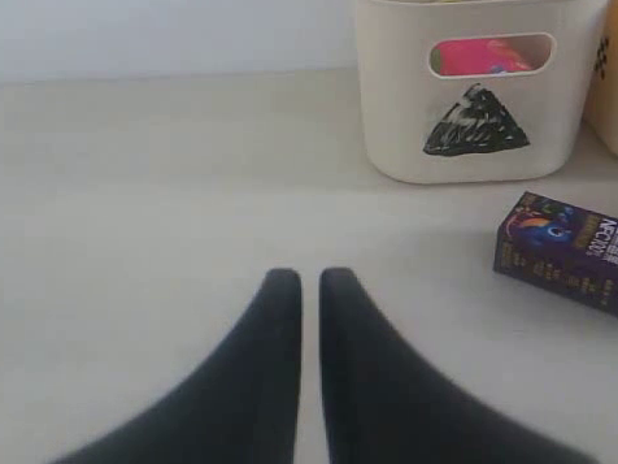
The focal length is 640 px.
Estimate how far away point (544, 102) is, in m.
0.442
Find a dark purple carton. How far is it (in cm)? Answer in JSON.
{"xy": [603, 260], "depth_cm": 35.7}
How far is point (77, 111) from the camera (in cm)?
65.9
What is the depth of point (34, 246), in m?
0.466
